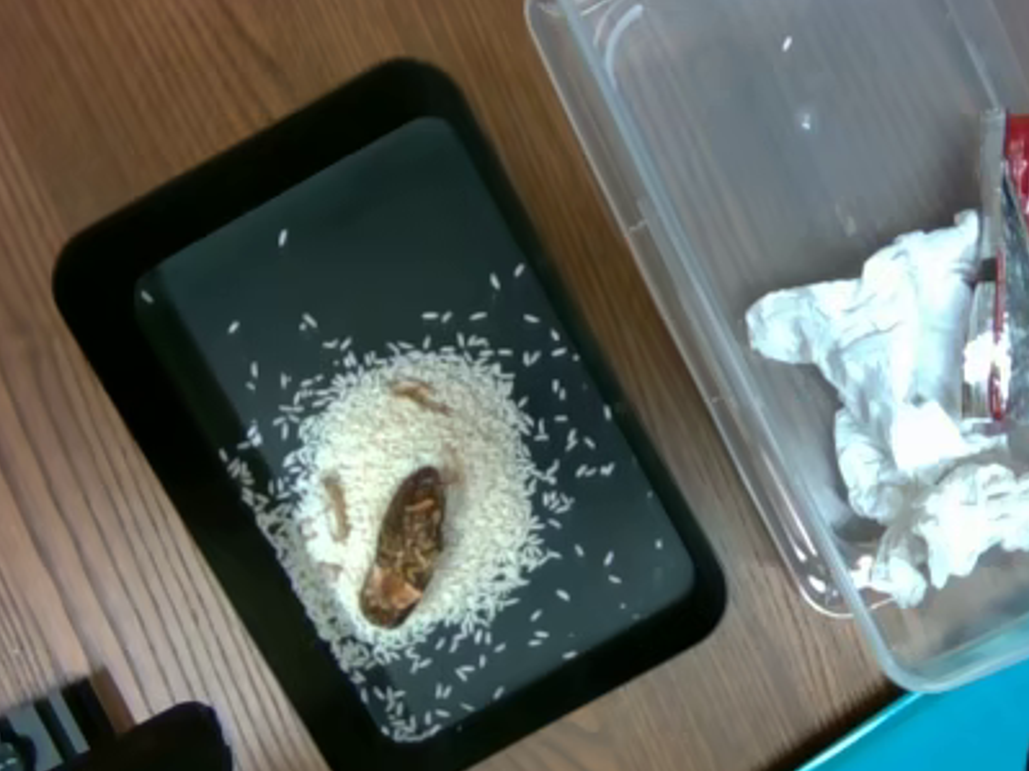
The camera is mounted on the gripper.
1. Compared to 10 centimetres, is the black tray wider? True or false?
True
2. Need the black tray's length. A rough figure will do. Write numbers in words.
Twenty-eight centimetres
